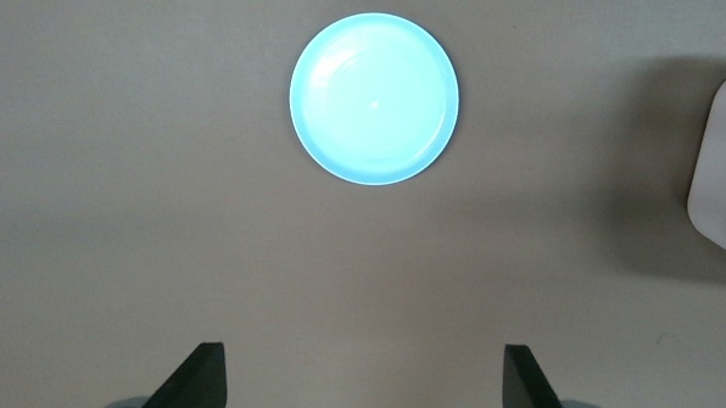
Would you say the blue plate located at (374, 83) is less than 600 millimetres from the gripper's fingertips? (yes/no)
Yes.

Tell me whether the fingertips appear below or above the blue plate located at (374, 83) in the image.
Below.

